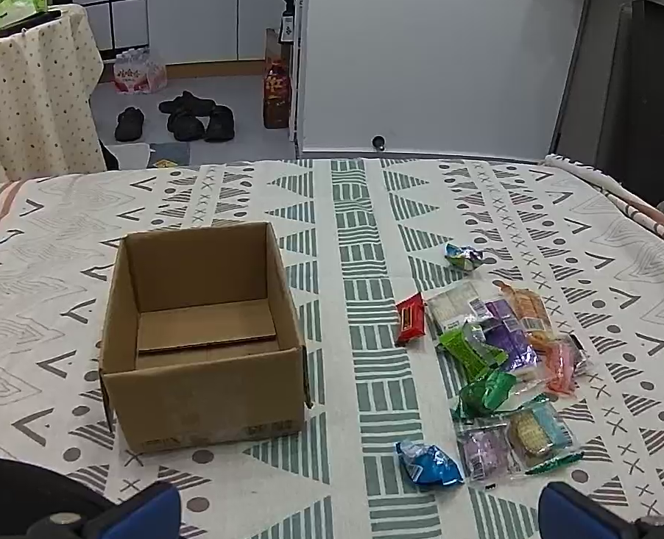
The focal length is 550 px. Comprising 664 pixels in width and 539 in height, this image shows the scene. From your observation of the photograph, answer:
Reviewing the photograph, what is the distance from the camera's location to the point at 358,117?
183.3cm

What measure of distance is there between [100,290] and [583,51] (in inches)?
67.73

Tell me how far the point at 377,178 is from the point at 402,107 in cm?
106.1

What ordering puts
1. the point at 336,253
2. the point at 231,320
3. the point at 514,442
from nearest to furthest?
the point at 514,442 < the point at 231,320 < the point at 336,253

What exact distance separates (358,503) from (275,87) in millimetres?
1920

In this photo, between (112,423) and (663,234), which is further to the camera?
(663,234)

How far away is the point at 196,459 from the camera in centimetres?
42.5

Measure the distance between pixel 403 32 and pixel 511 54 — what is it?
0.376m

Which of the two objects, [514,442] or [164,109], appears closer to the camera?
[514,442]

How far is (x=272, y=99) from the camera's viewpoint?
6.899 ft

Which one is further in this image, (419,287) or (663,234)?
(663,234)

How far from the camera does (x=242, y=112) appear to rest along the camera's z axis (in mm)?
2334

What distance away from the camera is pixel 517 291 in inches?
23.77

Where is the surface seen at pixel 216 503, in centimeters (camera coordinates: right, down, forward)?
(-9.2, 17.9, 39.3)

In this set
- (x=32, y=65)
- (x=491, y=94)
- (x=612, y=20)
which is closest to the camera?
(x=32, y=65)

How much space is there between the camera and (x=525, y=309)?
0.571 metres

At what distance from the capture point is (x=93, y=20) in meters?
2.986

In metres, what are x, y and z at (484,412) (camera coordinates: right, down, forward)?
(0.136, 0.126, 0.465)

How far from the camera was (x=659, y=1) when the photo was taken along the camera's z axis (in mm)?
1199

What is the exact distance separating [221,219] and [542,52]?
145.7 cm

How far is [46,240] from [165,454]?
17.25 inches

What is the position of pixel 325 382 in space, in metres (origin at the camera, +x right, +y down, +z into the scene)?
(-0.007, 0.104, 0.500)

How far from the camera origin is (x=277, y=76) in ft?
6.809
